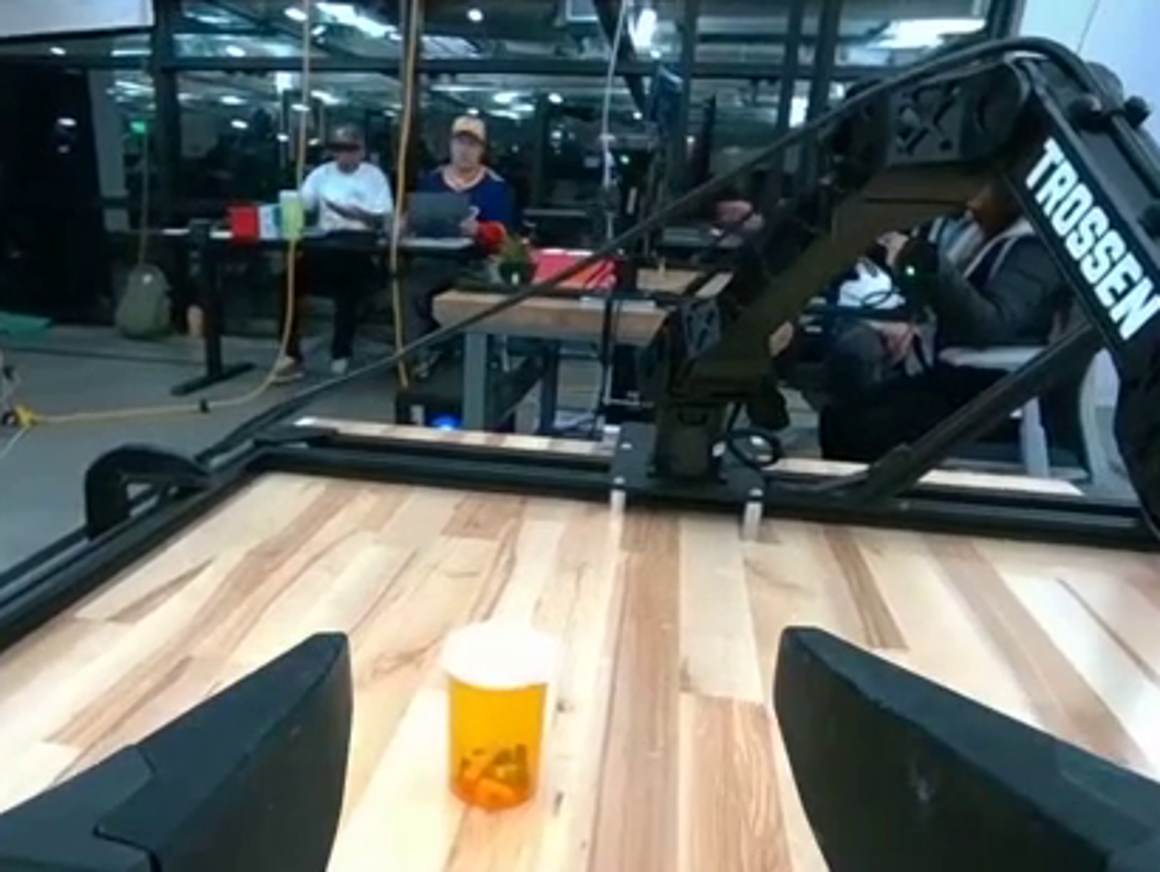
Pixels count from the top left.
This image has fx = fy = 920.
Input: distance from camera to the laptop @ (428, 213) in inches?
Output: 135.8
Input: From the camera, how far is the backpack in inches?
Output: 171.9
